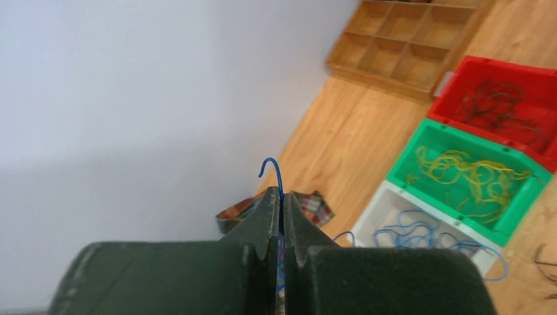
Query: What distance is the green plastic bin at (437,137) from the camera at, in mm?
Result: 480 millimetres
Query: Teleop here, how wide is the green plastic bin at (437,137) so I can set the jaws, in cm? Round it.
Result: 12 centimetres
